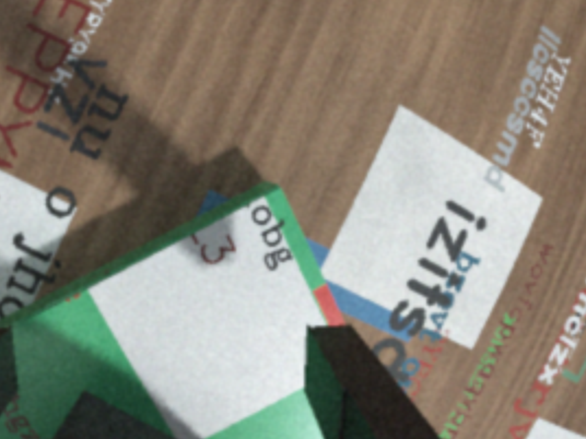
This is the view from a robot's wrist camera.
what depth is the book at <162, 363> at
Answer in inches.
6.4 inches
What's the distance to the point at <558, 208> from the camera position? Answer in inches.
8.5 inches
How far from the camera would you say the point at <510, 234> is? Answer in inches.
8.3 inches
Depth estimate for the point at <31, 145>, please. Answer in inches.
6.4 inches
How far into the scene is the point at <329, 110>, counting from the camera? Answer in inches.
7.3 inches
